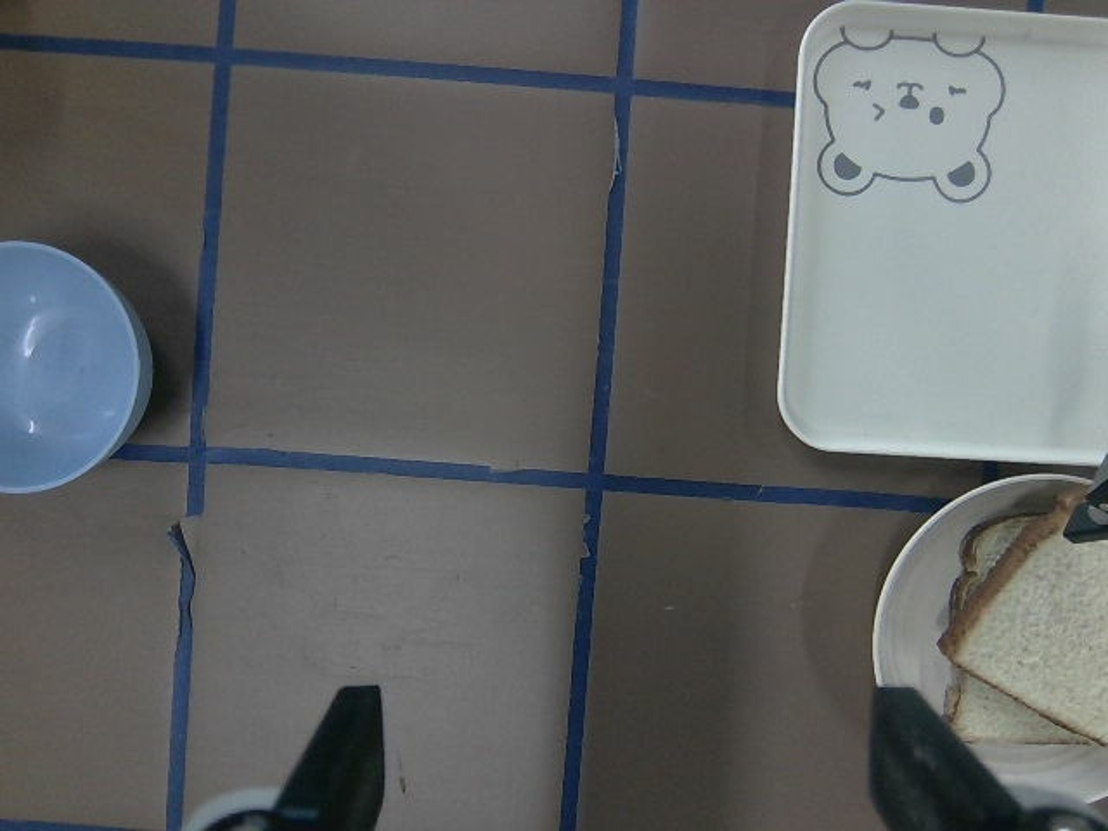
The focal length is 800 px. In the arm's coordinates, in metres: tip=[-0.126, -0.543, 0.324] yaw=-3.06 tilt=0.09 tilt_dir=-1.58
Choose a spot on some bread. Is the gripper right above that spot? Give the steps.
Bread: at (1029, 632)
Where the gripper would land: (575, 503)
Offset right in the picture ≈ 0.262 m
Offset up in the picture ≈ -0.075 m
Picture right, in the arm's axes = (cos(yaw), sin(yaw)) = (cos(-3.06), sin(-3.06)) = (-0.997, -0.082)
Picture up, in the arm's axes = (-sin(yaw), cos(yaw)) = (0.082, -0.997)
Move = offset right × picture right + offset up × picture up = 0.262 × (-0.997, -0.082) + (-0.075) × (0.082, -0.997) = (-0.267, 0.053) m
Target = tip + move = (-0.126, -0.543) + (-0.267, 0.053) = (-0.393, -0.490) m
Length of the move = √((-0.267)² + 0.053²) = 0.272 m
Lined up (within 0.02 m)? 0.272 ≥ 0.02, so no
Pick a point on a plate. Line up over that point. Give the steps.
Plate: at (909, 622)
Where the gripper would land: (575, 503)
Offset right in the picture ≈ 0.203 m
Offset up in the picture ≈ -0.075 m
Picture right, in the arm's axes = (cos(yaw), sin(yaw)) = (cos(-3.06), sin(-3.06)) = (-0.997, -0.082)
Picture up, in the arm's axes = (-sin(yaw), cos(yaw)) = (0.082, -0.997)
Move = offset right × picture right + offset up × picture up = 0.203 × (-0.997, -0.082) + (-0.075) × (0.082, -0.997) = (-0.209, 0.058) m
Target = tip + move = (-0.126, -0.543) + (-0.209, 0.058) = (-0.335, -0.485) m
Length of the move = √((-0.209)² + 0.058²) = 0.217 m
Lined up before moving (within 0.02 m)? 0.217 ≥ 0.02, so no
